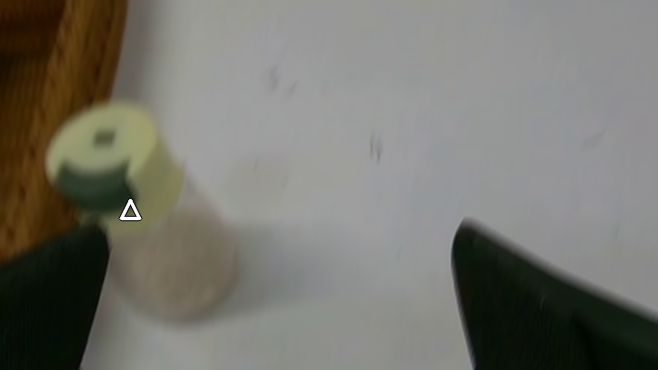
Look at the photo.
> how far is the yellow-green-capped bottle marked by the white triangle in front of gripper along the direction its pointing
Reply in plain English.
The remaining forward travel before the fingers are even with the yellow-green-capped bottle marked by the white triangle is 52 mm.
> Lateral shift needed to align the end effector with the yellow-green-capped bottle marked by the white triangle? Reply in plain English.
To line the gripper up with the yellow-green-capped bottle marked by the white triangle, it needs to move 61 mm left.
